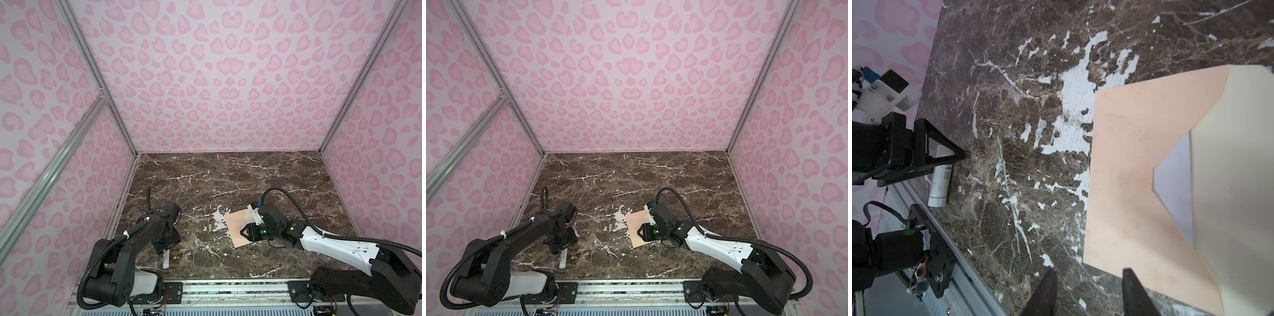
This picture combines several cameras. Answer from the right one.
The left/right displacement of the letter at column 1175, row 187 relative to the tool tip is 69 mm to the right.
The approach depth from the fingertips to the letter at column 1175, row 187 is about 57 mm.
